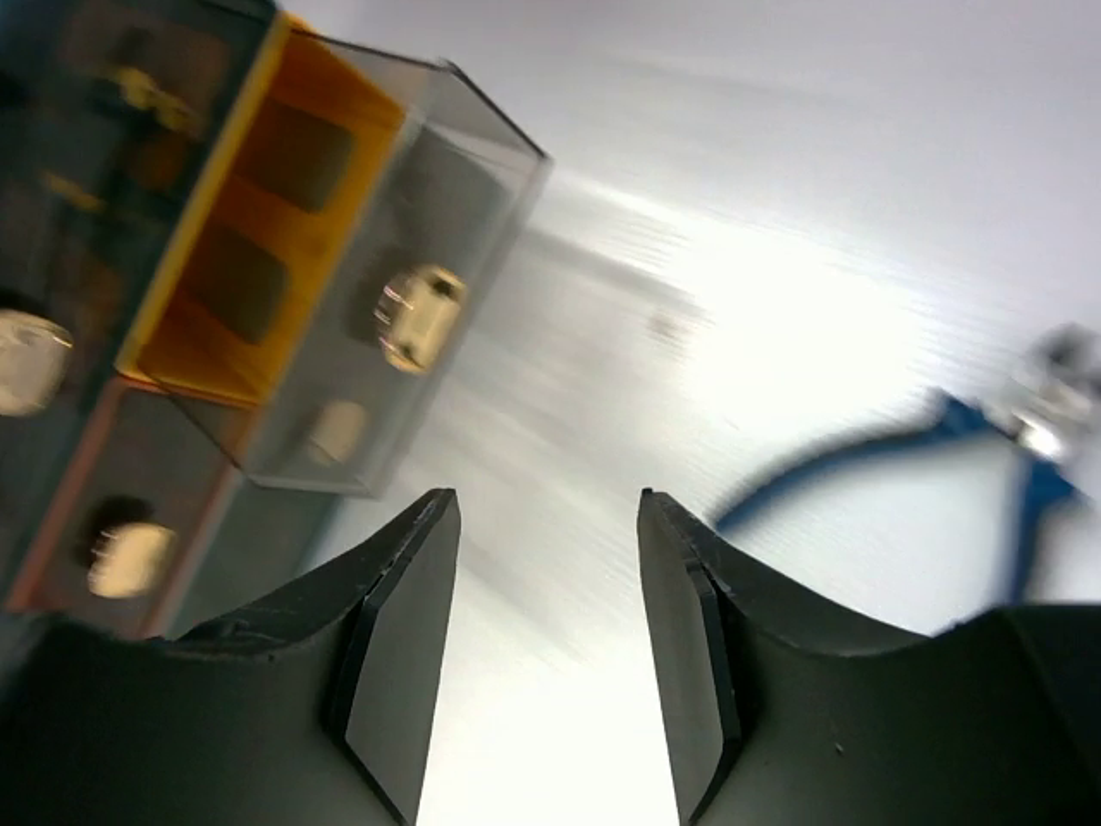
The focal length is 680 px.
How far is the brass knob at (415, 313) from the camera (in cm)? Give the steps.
Real size ≈ 4.0 cm
Edges: (394, 365), (436, 266)
Apparent size = √((436 − 394)² + (365 − 266)²) = 108 px
Depth = focal length × real size ÷ apparent size = 680 × 4.0 ÷ 108 = 25.2 cm
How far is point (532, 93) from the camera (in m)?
0.396
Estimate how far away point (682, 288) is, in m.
0.323
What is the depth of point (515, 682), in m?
0.329
